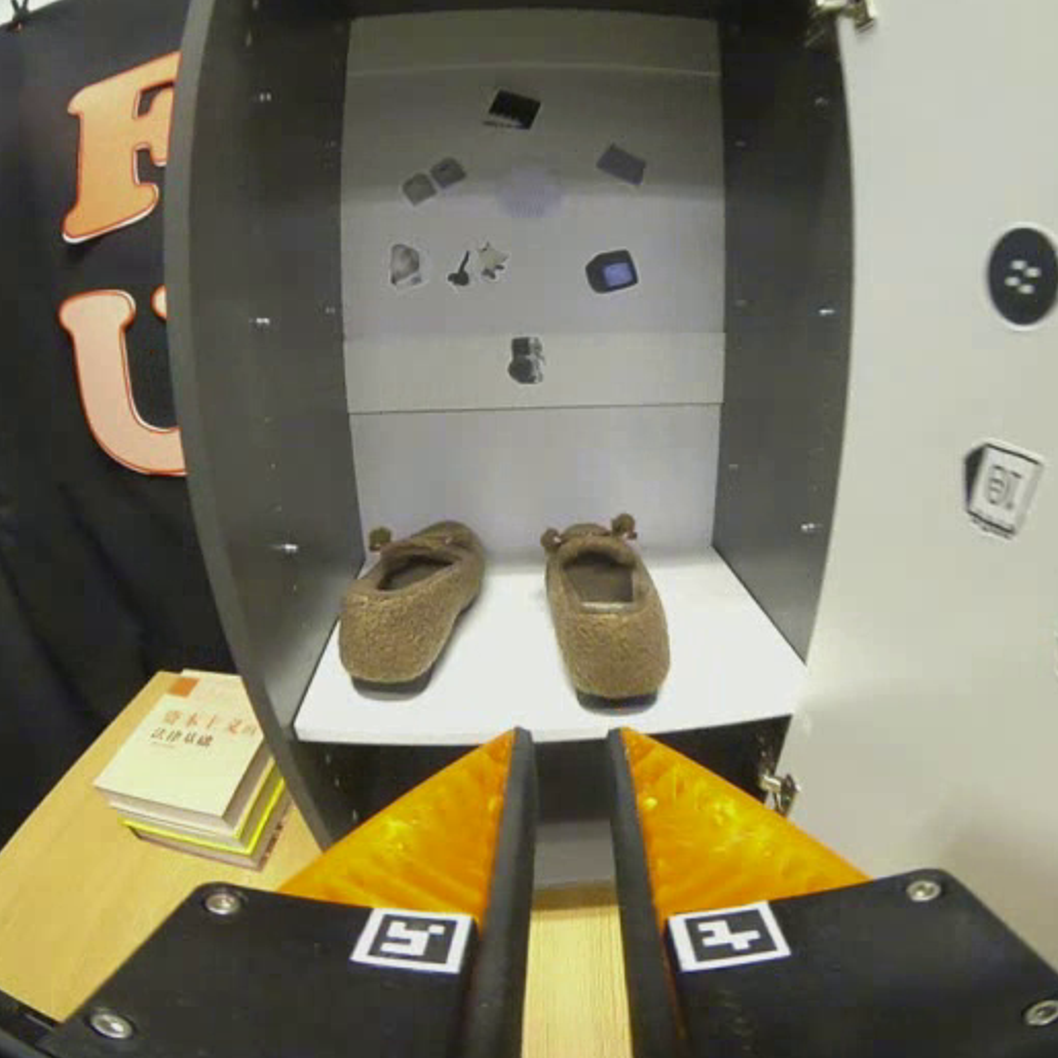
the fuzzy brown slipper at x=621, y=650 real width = 7.0 centimetres
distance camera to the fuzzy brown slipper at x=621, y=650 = 38.2 centimetres
